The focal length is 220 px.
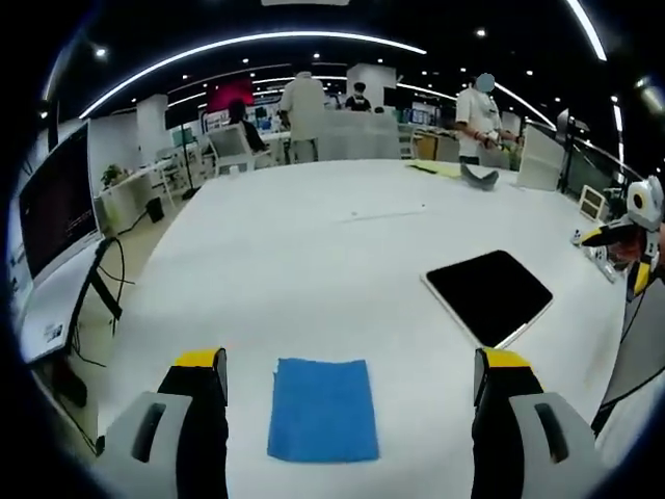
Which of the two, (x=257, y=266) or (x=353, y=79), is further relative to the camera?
(x=353, y=79)

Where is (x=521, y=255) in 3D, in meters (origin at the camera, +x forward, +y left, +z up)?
(0.370, -0.390, -0.001)

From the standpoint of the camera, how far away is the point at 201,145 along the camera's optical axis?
365.4cm

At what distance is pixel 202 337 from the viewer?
22.4cm

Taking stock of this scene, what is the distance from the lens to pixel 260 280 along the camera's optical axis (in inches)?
12.43

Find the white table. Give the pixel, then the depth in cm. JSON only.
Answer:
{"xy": [312, 259], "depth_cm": 35.7}

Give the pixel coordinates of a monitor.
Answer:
(52, 208)

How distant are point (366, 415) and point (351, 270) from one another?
213 millimetres

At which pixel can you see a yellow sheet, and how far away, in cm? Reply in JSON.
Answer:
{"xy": [435, 168], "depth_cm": 91.1}

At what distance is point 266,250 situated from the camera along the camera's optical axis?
1.246 feet

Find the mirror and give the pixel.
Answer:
[487, 296]

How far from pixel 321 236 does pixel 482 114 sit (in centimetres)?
165.0

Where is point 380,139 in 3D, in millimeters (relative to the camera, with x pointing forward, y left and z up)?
(1045, -192, 610)

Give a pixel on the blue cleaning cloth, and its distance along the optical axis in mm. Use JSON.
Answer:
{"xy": [322, 409], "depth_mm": 162}

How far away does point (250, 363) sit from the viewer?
205 mm

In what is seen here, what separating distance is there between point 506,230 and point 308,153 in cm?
220.3

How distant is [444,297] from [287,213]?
0.384 meters

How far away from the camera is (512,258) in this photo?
13.81 inches

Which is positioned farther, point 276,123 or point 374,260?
point 276,123

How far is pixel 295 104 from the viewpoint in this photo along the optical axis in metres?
1.813

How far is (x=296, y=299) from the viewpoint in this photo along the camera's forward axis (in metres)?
0.286

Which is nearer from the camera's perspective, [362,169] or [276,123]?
[362,169]
